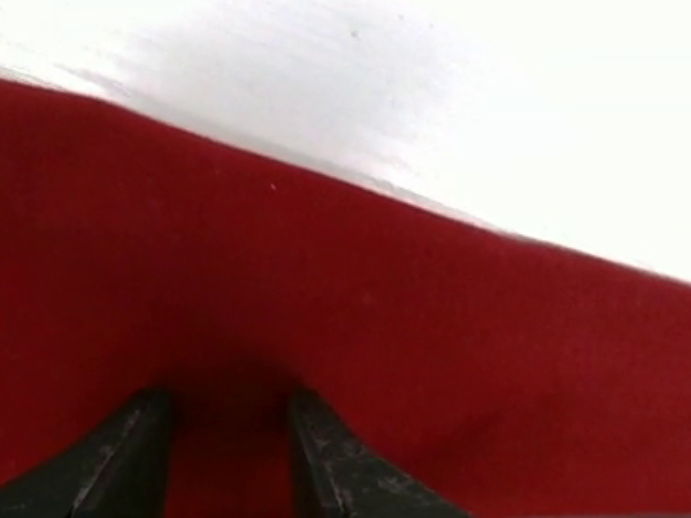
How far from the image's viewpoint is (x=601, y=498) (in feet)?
0.55

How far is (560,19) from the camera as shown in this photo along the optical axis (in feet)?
0.49

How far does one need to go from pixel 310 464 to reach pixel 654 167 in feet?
0.32

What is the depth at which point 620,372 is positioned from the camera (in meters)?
0.16

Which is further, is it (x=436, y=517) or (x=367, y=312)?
(x=367, y=312)

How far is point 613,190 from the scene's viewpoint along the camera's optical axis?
0.513ft

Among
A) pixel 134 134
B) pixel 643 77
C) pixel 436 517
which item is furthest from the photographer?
pixel 643 77

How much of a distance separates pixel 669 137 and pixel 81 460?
0.13 metres

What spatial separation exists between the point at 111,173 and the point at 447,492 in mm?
98

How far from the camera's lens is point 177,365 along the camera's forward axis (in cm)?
14.6

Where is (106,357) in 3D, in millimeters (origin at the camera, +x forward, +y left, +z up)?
(143, 48, -20)

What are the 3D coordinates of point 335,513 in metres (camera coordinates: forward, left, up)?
(0.082, 0.001, -0.029)

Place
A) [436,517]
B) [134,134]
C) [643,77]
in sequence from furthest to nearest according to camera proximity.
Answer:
[643,77]
[134,134]
[436,517]

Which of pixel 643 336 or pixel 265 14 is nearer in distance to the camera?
pixel 265 14

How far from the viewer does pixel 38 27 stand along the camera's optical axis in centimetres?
13.1

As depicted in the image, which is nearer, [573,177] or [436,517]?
[436,517]

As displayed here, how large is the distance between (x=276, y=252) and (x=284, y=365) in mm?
24

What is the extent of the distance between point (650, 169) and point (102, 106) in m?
0.11

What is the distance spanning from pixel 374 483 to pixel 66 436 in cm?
8.3

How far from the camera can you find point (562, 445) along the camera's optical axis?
0.16 meters

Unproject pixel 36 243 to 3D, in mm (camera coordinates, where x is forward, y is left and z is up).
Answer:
(133, 58, 3)

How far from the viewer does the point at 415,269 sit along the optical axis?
0.484ft

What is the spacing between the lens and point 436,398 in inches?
6.06
